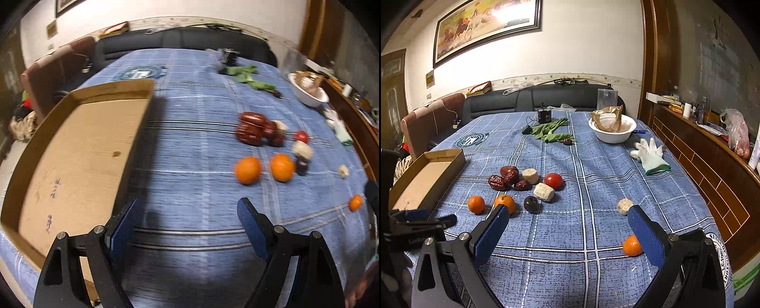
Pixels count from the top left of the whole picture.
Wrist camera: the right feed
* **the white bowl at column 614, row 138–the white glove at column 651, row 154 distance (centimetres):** 11.4
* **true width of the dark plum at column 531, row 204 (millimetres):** 26
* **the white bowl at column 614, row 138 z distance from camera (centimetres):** 39.6
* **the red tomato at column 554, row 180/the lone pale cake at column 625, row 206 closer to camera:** lone pale cake
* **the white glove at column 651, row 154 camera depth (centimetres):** 33.0
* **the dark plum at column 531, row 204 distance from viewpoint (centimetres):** 21.4
